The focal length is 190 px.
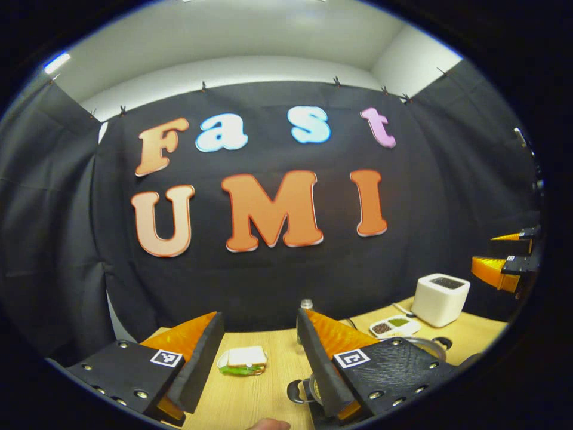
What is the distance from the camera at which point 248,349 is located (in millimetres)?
395

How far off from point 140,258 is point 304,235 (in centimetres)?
65.5

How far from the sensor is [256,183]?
62.9cm

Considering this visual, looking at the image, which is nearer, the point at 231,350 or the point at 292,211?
the point at 231,350

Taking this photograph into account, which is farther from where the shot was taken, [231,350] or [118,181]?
[118,181]

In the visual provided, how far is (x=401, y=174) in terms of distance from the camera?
68.8cm

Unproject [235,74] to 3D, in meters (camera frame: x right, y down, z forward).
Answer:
(-0.223, -0.833, 0.698)

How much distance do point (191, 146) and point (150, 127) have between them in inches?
11.83

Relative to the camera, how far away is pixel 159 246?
0.587 metres

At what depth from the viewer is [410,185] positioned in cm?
68.6

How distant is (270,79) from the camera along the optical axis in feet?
2.367

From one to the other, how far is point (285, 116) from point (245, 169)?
0.320 meters

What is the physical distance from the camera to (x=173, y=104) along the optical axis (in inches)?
25.29

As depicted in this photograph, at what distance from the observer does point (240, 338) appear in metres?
0.481

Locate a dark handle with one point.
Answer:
[295,391]

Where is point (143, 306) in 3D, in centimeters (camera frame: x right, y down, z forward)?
(-61.3, 47.1, 56.3)

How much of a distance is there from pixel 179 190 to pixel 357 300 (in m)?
0.812
